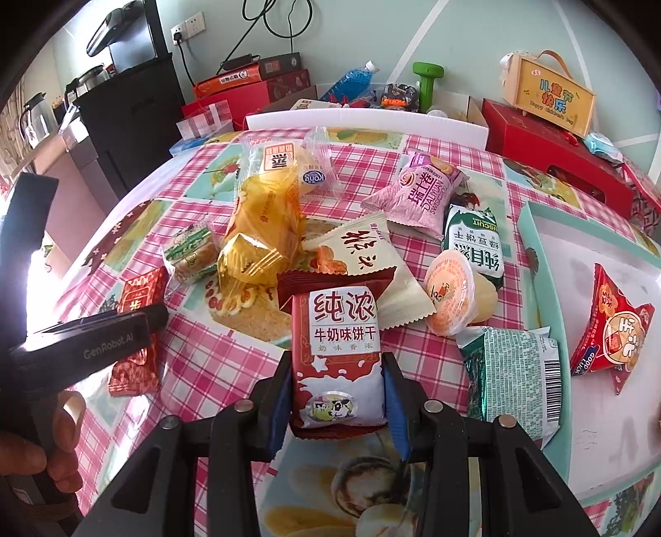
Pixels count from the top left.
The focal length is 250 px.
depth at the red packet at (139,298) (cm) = 17
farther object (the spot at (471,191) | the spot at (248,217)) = spot at (471,191)
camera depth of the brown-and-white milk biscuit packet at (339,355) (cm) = 10
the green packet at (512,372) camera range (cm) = 10
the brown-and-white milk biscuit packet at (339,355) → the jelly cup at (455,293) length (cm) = 7
